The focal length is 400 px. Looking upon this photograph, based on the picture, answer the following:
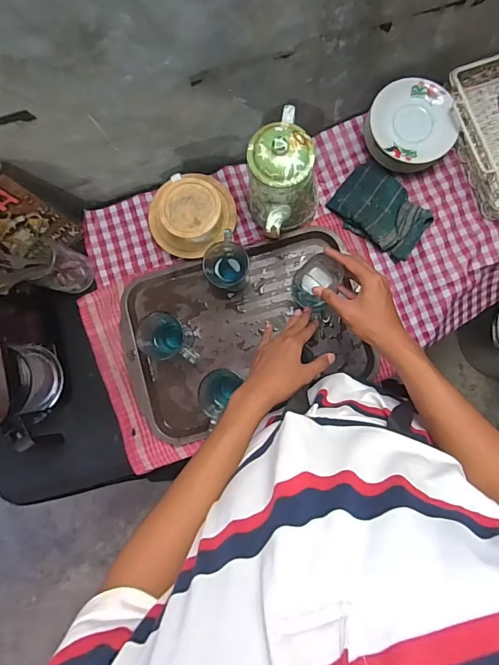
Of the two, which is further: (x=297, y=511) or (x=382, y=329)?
(x=382, y=329)

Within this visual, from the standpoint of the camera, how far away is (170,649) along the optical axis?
24.3 cm

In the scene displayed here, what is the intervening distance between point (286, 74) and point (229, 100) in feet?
0.305

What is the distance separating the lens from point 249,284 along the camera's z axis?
0.750 meters

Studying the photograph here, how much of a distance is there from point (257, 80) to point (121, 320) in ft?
1.520

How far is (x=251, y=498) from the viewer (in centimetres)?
33.5

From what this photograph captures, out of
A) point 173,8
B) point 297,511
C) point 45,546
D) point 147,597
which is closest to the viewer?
point 297,511

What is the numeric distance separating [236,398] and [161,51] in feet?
1.407

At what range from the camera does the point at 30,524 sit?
151.5 cm

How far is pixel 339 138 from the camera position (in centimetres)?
71.7

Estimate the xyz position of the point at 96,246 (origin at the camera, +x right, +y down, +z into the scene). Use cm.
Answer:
(-28.4, -16.8, 78.3)

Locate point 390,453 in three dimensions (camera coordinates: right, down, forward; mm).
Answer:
(125, 103, 352)

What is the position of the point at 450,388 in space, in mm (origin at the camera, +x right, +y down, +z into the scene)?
(226, 61, 439)

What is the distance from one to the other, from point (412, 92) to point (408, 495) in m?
0.643

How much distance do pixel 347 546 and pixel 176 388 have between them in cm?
53.7

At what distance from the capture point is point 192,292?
2.483ft

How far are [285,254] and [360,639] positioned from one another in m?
0.616

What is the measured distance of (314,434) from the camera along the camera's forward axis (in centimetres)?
35.0

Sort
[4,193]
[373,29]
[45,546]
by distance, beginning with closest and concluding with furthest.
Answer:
[373,29], [4,193], [45,546]

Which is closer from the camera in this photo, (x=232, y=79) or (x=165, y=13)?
(x=165, y=13)

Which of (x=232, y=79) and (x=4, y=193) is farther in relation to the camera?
(x=4, y=193)

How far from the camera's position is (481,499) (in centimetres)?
34.2

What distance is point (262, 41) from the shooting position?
49.0 cm
